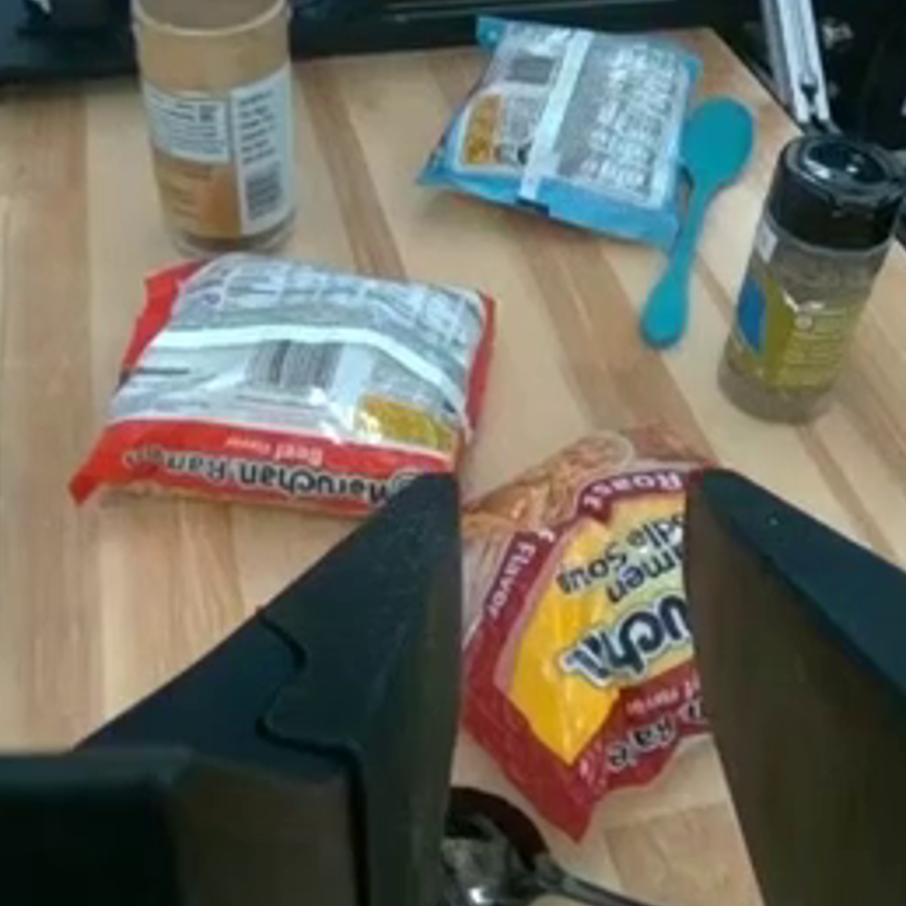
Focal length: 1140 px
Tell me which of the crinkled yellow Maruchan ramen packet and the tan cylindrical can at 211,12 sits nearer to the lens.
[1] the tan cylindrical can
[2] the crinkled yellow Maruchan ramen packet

2

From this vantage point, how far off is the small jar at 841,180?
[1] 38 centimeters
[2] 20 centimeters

1

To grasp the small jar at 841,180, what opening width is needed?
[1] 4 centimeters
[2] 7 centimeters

1

